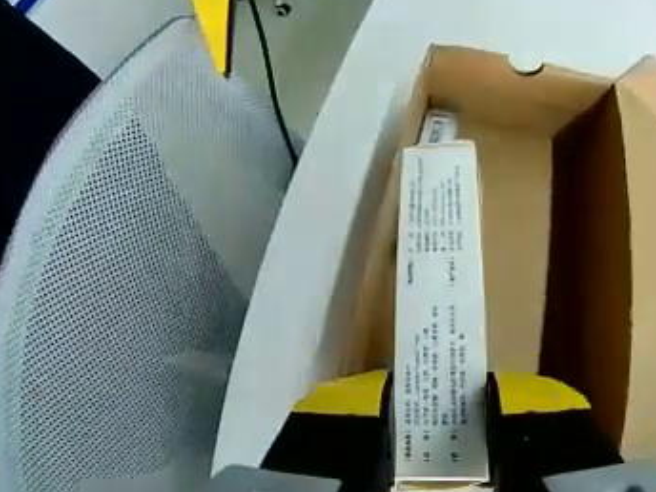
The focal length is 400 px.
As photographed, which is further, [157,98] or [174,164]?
[174,164]

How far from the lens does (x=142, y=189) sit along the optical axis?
27.4 centimetres

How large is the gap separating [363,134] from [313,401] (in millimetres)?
301

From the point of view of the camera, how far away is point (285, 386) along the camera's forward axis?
0.293 meters

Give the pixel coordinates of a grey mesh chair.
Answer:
[117,338]

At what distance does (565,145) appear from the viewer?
0.307 m

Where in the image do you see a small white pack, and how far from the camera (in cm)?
(441, 126), 31.0 cm

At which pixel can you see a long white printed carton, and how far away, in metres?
(439, 298), 0.125 metres

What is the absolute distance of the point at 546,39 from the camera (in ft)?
1.226

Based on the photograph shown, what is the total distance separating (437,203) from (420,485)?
96mm

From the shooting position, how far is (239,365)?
0.306m

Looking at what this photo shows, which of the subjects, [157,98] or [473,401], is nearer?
[473,401]

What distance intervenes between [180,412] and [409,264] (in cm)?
33.5

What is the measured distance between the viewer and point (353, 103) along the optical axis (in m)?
0.377

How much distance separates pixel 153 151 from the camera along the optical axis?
0.271 m

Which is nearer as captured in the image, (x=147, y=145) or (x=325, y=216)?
(x=147, y=145)

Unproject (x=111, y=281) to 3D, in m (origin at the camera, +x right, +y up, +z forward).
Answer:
(-0.164, -0.030, 0.269)

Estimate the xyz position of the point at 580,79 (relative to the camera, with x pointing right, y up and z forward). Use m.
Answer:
(0.186, 0.126, 0.241)

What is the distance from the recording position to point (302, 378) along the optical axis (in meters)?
0.292

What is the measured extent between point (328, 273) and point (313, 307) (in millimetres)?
30
